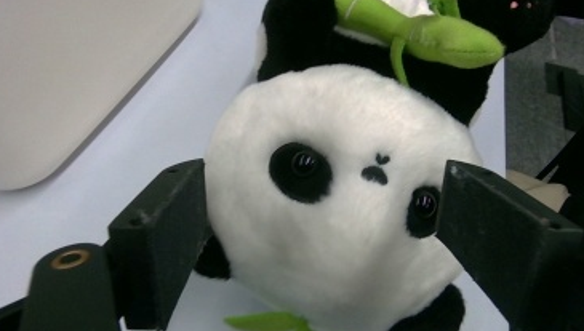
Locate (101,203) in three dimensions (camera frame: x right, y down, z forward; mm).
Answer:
(-128, 26, 233)

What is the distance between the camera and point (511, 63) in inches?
51.61

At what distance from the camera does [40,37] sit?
0.189 m

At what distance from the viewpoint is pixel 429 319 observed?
143 mm

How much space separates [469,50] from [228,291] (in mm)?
175

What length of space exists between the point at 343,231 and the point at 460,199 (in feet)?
0.142

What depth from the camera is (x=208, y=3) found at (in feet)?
1.161

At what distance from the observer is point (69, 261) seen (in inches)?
2.57

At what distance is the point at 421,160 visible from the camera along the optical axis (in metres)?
0.128

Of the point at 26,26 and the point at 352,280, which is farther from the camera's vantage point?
the point at 26,26

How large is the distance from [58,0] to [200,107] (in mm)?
116

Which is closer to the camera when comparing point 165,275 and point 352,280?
point 165,275

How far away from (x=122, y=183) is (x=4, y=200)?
0.076 m

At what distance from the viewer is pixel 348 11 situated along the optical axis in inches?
6.58

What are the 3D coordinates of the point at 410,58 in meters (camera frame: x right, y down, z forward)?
(0.055, -0.050, 0.159)

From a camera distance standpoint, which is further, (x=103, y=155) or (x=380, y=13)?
(x=103, y=155)

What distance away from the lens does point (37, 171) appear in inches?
8.79

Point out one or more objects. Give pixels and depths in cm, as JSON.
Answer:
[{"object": "green bamboo stalk", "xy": [410, 27], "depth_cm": 14.9}]
